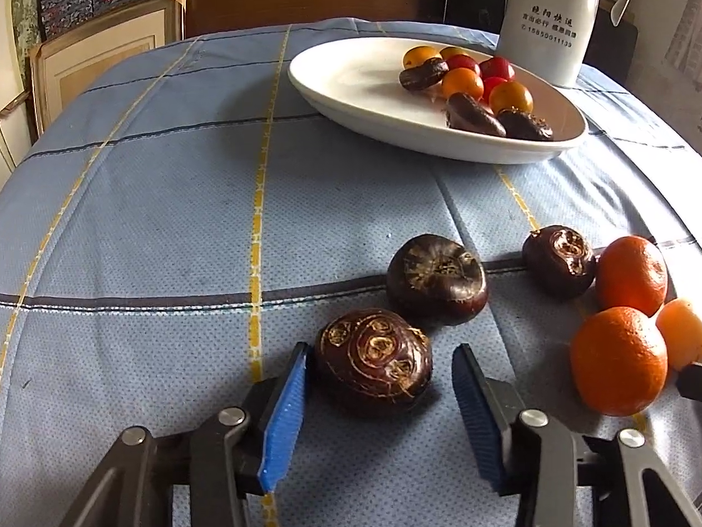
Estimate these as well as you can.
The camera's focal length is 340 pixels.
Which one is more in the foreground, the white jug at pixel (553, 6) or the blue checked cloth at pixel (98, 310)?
blue checked cloth

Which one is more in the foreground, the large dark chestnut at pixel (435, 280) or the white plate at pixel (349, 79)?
large dark chestnut

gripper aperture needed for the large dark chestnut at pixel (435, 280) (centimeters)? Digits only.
4.0

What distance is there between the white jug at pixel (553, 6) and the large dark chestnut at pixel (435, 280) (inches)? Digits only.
18.5

